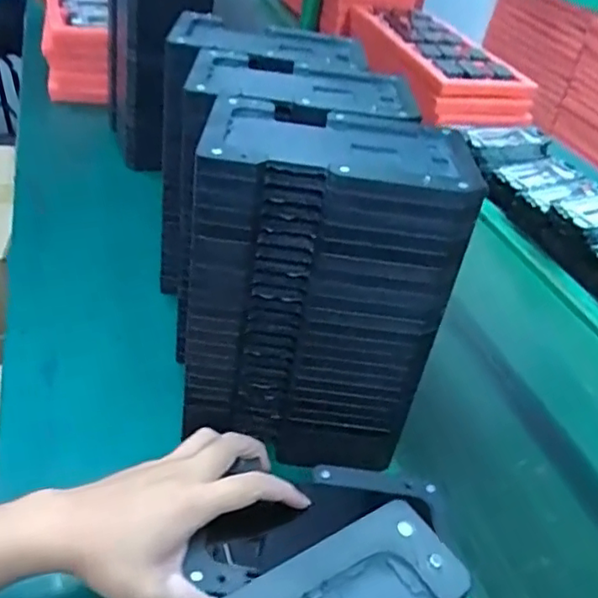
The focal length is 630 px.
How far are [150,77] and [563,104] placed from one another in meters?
2.183

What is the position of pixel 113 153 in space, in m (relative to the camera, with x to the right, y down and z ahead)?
(-0.323, -0.254, 1.097)

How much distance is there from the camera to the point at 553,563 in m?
0.541

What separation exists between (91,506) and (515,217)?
830mm

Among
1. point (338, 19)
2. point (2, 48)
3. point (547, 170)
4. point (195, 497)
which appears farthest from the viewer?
point (2, 48)

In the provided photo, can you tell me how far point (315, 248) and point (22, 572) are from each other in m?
0.278

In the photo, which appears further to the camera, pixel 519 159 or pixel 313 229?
pixel 519 159

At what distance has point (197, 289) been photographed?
0.458m

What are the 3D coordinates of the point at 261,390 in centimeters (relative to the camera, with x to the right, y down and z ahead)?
(-3.2, 7.8, 53.6)

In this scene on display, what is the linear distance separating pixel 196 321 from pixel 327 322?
97 mm

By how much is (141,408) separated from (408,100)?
94.1cm

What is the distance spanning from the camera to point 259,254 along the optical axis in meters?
0.457

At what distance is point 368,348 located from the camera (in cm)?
48.4

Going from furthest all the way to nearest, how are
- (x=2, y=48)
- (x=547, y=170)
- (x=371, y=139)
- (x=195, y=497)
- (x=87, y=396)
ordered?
(x=2, y=48) → (x=87, y=396) → (x=547, y=170) → (x=371, y=139) → (x=195, y=497)

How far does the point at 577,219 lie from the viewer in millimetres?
908

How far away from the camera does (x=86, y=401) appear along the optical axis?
1281mm

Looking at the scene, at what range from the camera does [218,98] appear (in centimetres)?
47.2

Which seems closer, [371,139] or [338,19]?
[371,139]

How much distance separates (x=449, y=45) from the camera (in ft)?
4.792

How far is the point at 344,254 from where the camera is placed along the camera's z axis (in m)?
0.433

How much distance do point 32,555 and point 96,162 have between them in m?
0.866

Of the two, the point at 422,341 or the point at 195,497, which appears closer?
the point at 195,497

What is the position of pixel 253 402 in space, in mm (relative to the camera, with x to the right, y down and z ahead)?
(-39, 89, 541)
